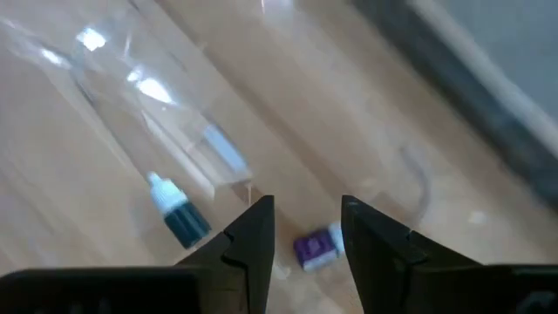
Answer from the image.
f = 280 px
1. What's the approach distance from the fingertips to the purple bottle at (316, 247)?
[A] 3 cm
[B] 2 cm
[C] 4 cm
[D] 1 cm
C
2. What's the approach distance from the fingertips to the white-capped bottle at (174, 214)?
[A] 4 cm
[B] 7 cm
A
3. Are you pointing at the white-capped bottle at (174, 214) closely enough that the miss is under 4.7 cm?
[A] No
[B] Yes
A
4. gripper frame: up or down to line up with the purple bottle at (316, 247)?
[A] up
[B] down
B
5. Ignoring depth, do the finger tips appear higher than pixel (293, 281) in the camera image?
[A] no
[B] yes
B
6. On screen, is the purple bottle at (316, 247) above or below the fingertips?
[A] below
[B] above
A
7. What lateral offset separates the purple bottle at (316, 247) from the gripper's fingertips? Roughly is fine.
Right 1 cm.
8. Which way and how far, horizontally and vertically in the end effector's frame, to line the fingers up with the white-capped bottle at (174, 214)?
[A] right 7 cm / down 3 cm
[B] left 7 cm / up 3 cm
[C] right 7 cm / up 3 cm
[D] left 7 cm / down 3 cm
D
